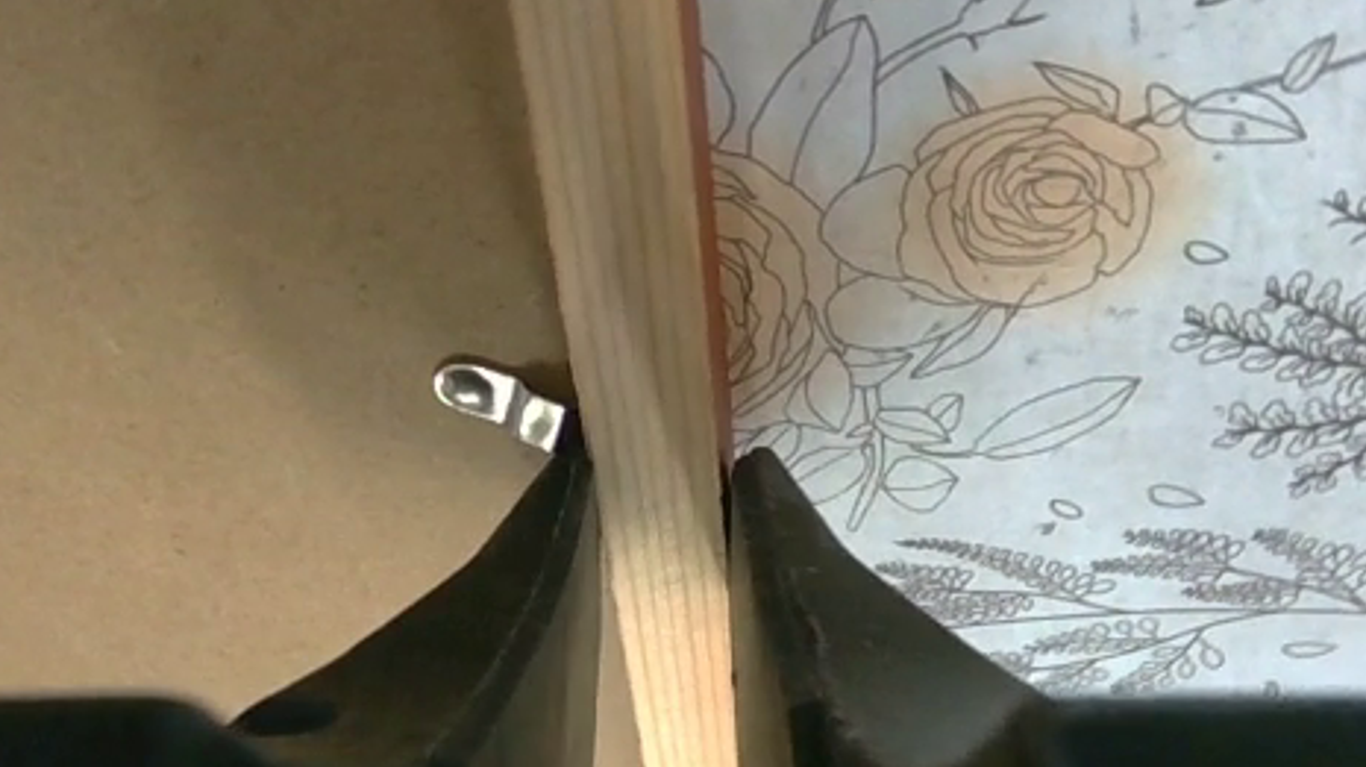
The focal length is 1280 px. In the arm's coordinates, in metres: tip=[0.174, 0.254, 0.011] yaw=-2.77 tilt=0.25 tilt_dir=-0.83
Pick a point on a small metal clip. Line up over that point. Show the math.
Small metal clip: at (483, 389)
Spot straight below the gripper: (666, 479)
Offset right in the picture ~ -0.021 m
Offset up in the picture ~ 0.010 m
Picture right, in the arm's axes = (cos(yaw), sin(yaw)) = (cos(-2.77), sin(-2.77)) = (-0.932, -0.363)
Picture up, in the arm's axes = (-sin(yaw), cos(yaw)) = (0.363, -0.932)
Move = offset right * picture right + offset up * picture up = -0.021 * (-0.932, -0.363) + 0.010 * (0.363, -0.932) = (0.023, -0.002) m
Goal = tip + move = (0.174, 0.254) + (0.023, -0.002) = (0.197, 0.252) m
Distance to move = sqrt(0.023**2 + (-0.002)**2) = 0.023 m
Lined up to begin with (within 0.02 m)? 0.023 >= 0.02, so no
